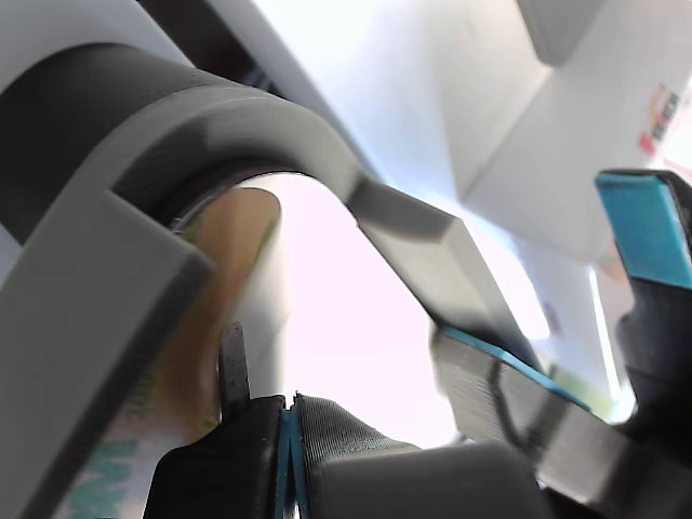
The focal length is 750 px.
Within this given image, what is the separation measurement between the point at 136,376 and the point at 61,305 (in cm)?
1.5

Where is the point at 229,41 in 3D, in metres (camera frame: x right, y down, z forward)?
(-0.044, -0.081, 0.242)

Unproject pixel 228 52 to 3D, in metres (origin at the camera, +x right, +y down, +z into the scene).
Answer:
(-0.044, -0.077, 0.243)

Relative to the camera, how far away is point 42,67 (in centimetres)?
13.1

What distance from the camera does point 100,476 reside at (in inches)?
4.25

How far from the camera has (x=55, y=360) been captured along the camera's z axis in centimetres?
8.7

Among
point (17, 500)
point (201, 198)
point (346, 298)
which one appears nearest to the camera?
point (17, 500)

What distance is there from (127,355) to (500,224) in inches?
10.76

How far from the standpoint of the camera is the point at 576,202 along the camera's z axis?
329 mm

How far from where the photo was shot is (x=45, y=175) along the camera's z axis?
115 millimetres

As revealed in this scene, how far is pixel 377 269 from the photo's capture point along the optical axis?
0.144 metres

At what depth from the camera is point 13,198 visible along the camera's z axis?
0.408 feet

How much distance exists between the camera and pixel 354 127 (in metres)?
0.275

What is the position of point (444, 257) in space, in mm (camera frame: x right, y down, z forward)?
(16, -3, 133)

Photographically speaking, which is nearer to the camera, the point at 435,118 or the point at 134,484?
the point at 134,484

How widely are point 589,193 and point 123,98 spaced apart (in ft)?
0.852

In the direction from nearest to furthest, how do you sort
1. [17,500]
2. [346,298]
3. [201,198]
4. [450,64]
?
[17,500] → [201,198] → [346,298] → [450,64]

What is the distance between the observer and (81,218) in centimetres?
9.6

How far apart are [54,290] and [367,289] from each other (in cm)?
6.7

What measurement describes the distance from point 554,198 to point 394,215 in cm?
21.9

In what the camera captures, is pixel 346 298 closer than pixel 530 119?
Yes

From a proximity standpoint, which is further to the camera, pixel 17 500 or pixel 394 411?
pixel 394 411
